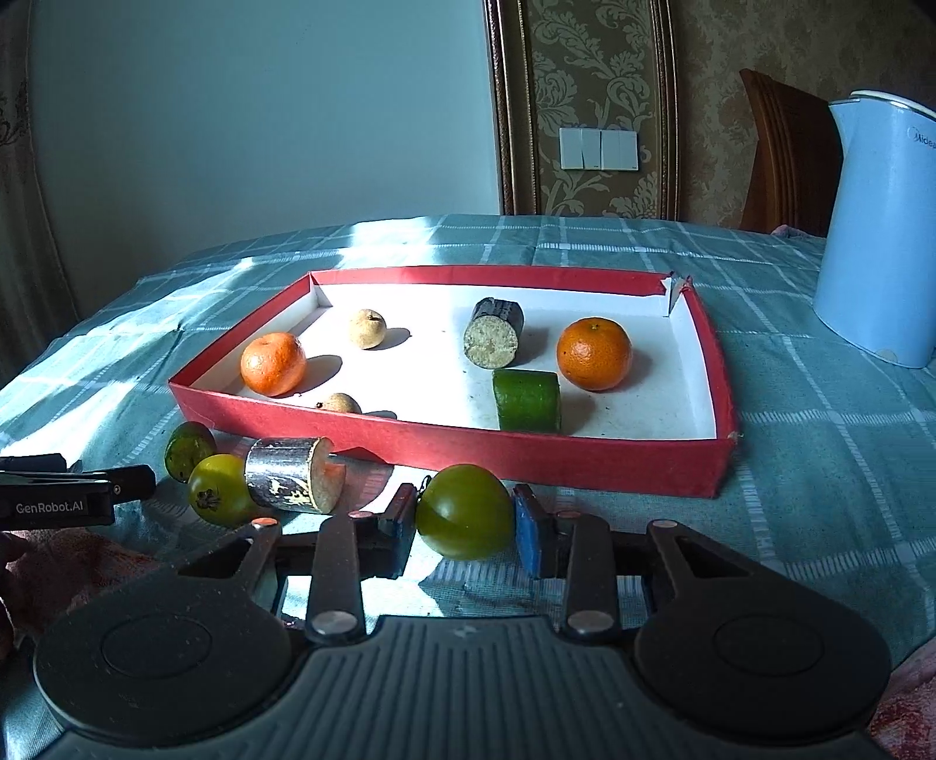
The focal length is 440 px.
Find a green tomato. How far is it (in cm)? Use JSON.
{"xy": [464, 511], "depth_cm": 12.2}
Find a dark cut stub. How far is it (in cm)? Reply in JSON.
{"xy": [292, 475], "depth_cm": 16.9}
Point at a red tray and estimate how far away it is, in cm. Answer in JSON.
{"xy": [444, 446], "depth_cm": 18.6}
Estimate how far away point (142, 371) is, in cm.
32.9
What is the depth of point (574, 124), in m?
0.75
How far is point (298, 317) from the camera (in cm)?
36.0
